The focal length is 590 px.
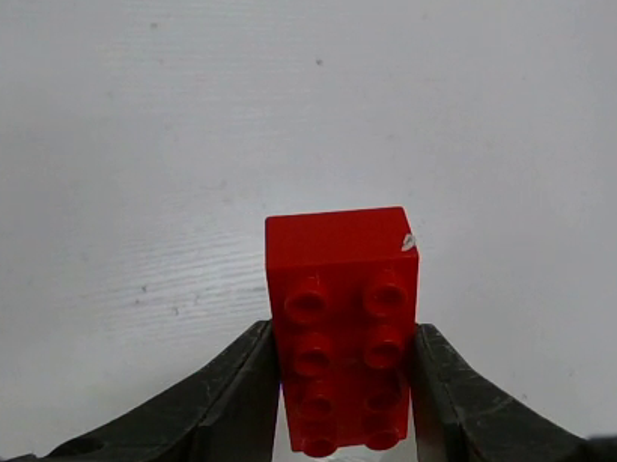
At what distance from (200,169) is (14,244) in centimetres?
9.5

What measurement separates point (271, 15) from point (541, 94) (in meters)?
0.184

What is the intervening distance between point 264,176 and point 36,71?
0.123 m

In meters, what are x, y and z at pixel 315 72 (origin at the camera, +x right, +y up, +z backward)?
(0.005, 0.091, -0.350)

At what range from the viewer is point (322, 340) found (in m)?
0.130

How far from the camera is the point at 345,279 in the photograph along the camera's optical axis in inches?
4.84

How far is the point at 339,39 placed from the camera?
14.15 inches

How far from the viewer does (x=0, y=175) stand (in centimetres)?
29.6

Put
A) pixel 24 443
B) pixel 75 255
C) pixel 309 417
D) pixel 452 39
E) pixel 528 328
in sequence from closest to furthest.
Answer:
pixel 309 417 → pixel 24 443 → pixel 75 255 → pixel 528 328 → pixel 452 39

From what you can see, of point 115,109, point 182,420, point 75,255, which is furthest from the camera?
point 115,109

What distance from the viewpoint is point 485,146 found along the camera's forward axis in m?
0.368

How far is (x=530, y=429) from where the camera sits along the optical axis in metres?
0.076

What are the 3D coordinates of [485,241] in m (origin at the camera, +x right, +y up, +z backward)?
(0.108, -0.006, -0.352)

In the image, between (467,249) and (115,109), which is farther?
(467,249)

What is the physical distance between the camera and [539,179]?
0.373 meters

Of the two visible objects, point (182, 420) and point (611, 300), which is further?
point (611, 300)

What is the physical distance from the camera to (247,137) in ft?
1.085

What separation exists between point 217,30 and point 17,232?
0.493 ft

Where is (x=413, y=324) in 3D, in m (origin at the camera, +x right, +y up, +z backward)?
(0.024, -0.021, -0.130)

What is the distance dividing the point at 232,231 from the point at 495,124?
0.184 metres

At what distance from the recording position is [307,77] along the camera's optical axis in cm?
34.8

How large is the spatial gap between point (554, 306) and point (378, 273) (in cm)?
27.3

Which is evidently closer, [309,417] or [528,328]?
[309,417]
